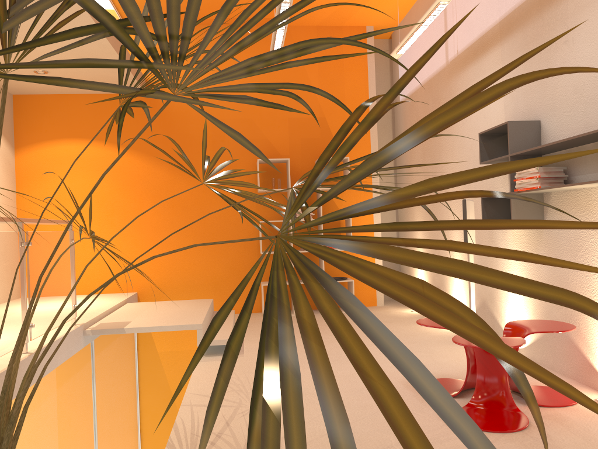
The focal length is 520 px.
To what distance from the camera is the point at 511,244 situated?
432 cm

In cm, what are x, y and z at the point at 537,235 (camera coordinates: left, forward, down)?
(-181, 394, 8)

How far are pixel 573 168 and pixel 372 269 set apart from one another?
3.25 m

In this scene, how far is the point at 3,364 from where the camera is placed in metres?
3.16

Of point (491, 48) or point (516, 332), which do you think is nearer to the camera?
point (516, 332)

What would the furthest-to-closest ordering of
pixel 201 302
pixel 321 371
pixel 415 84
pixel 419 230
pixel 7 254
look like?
pixel 415 84
pixel 201 302
pixel 7 254
pixel 419 230
pixel 321 371

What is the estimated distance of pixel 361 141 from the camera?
7.10 m

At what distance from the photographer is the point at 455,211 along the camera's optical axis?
545 cm

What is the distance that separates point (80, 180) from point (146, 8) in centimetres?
576

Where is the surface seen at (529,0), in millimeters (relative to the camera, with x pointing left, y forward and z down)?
(-1749, 3931, -1696)

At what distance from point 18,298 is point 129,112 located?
72.3 inches

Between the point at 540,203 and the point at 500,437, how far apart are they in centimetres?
222

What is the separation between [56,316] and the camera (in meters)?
1.77

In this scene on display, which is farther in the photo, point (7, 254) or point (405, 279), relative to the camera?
point (7, 254)

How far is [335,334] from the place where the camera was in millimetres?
700

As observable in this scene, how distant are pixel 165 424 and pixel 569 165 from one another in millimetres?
5715

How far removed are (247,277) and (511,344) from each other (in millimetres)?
2352

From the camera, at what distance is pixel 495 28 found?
14.6ft

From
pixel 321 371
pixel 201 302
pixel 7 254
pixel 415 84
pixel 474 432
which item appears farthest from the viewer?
pixel 415 84

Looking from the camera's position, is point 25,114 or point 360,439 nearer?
point 360,439

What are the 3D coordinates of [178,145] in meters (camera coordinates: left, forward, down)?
(0.59, 2.53, -0.38)

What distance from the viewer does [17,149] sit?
21.7ft

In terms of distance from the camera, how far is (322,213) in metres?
7.03
